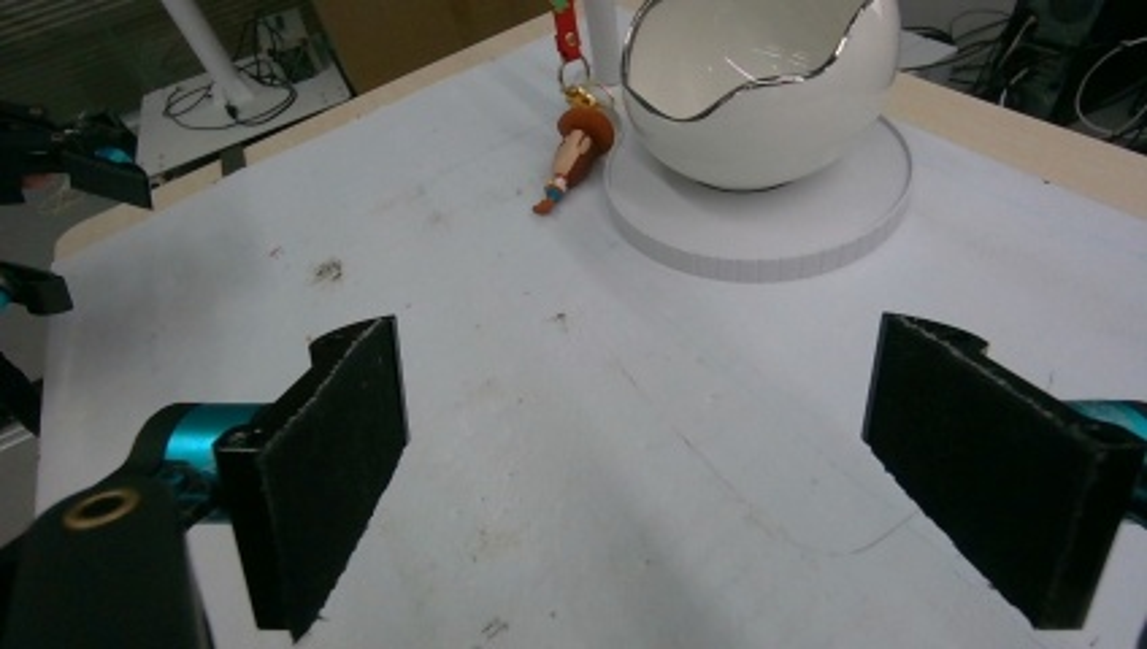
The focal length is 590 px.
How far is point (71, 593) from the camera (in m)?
0.047
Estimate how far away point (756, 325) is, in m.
0.271
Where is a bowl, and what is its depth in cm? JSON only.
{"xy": [747, 93], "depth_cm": 24.5}
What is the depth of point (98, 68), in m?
2.127
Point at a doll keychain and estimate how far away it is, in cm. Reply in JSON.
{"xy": [588, 128], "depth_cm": 35.9}
